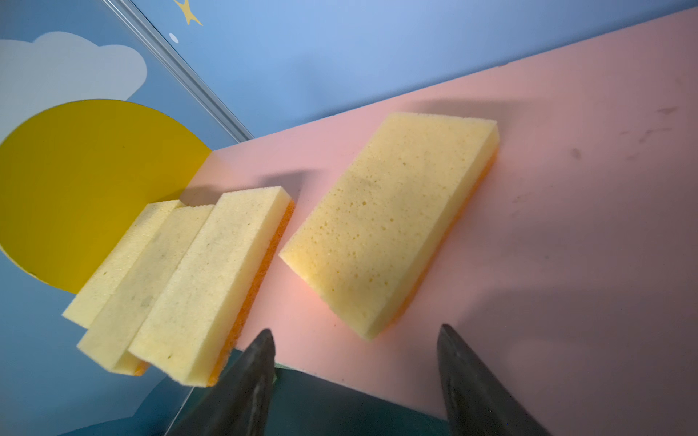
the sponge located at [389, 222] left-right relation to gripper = Right.
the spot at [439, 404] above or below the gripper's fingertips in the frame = Below.
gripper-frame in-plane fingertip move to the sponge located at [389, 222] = Right: 2.0cm; up: 2.5cm.
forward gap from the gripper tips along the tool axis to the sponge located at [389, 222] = 4.1cm.
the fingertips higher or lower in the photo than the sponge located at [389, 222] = Lower.
